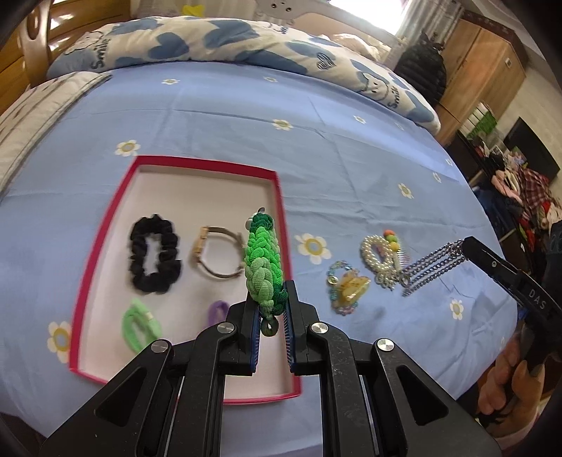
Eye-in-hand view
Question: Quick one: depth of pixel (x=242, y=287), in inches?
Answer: around 8.9 inches

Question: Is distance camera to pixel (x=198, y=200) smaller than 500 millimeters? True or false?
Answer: true

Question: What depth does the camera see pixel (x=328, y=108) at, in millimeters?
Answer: around 574 millimeters

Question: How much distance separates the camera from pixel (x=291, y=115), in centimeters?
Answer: around 47.5 centimeters

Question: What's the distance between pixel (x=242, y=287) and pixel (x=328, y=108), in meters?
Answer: around 0.596 meters

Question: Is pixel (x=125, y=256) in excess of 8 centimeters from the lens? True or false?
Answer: true

